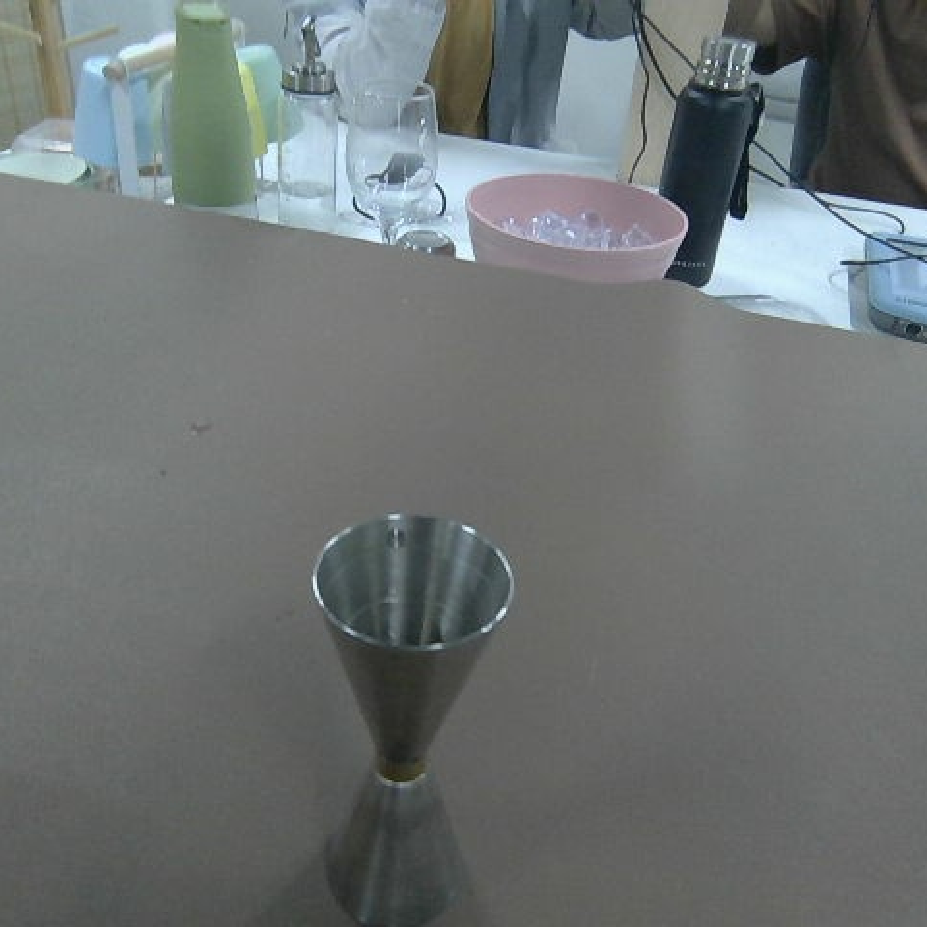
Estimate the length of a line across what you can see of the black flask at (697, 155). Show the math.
Physical span ~ 6.9 cm
Opposite edges: (667, 148), (738, 166)
Span in pixels = sqrt((738 - 667)**2 + (166 - 148)**2) = 73 px
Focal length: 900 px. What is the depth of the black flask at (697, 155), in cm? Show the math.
Distance = focal length * physical span / span in pixels = 900 * 6.9 / 73 = 85.1 cm
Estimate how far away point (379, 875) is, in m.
0.264
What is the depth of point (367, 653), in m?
0.197
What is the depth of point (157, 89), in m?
0.859
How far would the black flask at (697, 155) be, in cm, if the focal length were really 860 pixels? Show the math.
Distance = focal length * physical span / span in pixels = 860 * 6.9 / 73 = 81.3 cm
